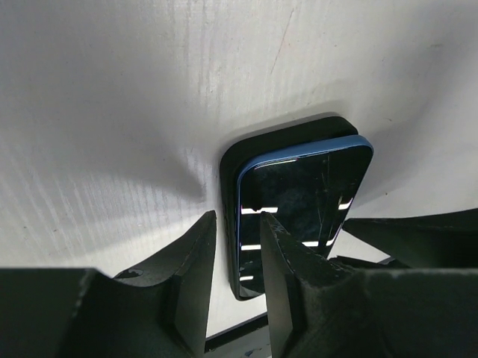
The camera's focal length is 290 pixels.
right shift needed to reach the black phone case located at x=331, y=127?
yes
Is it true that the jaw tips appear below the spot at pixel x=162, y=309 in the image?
No.
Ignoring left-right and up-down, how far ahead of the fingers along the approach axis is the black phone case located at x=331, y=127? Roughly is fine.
The black phone case located at x=331, y=127 is 0.03 m ahead.
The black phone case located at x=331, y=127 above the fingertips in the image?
Yes.
